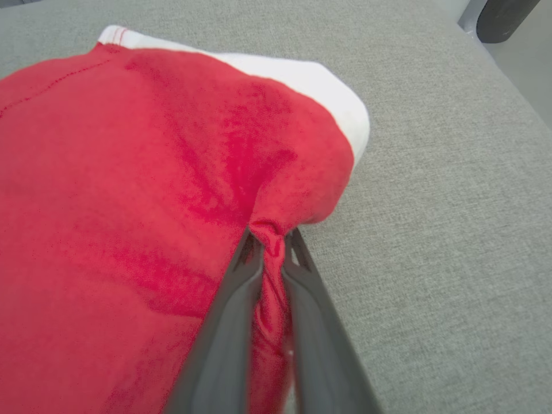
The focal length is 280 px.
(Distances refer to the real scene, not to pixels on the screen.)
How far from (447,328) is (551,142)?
6.35 inches

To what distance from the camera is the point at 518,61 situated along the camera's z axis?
2.687 feet

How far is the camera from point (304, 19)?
0.769 feet

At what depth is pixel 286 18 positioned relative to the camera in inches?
9.18

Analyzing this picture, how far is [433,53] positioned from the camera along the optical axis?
228 mm

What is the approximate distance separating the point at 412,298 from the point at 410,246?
0.088 feet

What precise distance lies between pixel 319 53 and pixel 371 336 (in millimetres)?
195

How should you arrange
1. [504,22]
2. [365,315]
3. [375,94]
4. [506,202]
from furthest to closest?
[504,22], [375,94], [506,202], [365,315]

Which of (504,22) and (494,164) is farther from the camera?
(504,22)

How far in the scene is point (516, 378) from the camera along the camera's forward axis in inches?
5.17

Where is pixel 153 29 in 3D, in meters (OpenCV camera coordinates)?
(-0.097, -0.141, 0.215)

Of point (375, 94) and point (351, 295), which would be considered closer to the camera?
point (351, 295)

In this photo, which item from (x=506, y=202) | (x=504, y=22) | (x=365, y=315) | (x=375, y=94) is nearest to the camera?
(x=365, y=315)

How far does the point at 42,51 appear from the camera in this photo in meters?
0.196

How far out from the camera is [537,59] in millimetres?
826

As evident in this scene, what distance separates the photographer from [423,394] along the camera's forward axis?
0.416 ft

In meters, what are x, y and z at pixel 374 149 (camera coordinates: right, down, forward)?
(0.061, -0.035, 0.180)

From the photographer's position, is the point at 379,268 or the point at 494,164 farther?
the point at 494,164

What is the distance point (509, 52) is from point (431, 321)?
1072mm

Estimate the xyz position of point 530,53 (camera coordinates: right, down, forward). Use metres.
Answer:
(0.761, -0.458, 0.845)

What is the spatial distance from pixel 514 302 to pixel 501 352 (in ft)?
0.091

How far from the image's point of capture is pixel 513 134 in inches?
7.78
